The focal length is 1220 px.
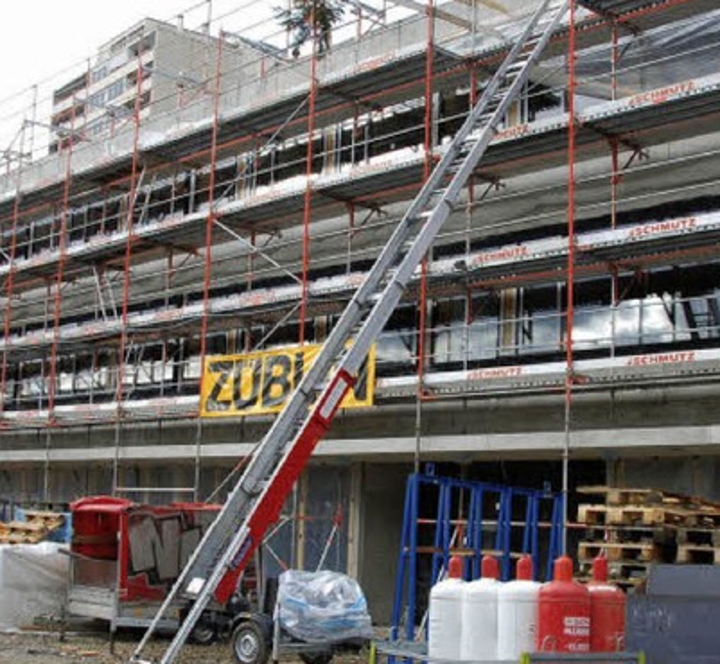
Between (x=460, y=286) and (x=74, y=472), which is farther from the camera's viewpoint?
(x=74, y=472)

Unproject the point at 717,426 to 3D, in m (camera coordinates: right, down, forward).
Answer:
(4.30, 1.14, 15.01)

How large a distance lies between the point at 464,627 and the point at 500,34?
12.7 m

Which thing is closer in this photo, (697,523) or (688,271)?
(697,523)

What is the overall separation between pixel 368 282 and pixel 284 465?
271cm

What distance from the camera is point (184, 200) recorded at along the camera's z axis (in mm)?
26492

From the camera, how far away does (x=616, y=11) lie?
17.2 meters

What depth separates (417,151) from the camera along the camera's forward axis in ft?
65.3

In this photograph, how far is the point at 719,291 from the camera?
16.4 m

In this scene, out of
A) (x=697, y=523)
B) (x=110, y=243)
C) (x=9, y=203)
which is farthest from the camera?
(x=9, y=203)

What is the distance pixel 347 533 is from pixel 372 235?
5.12m

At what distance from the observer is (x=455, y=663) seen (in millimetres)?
8118

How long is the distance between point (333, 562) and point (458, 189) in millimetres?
7521

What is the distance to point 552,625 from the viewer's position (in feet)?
26.2

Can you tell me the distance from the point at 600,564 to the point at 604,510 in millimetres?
3196

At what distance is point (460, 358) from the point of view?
19473mm

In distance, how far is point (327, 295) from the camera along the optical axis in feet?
65.4

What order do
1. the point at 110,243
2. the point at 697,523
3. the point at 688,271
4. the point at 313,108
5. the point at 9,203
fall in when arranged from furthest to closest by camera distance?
1. the point at 9,203
2. the point at 110,243
3. the point at 313,108
4. the point at 688,271
5. the point at 697,523

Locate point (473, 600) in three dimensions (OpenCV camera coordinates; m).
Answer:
(0.76, 1.81, 8.25)

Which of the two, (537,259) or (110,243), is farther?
(110,243)

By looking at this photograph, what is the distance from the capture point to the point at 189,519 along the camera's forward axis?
17.7m

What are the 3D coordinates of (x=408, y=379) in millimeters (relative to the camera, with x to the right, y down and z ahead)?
(715, 708, 18207)

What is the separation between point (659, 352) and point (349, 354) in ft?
14.2
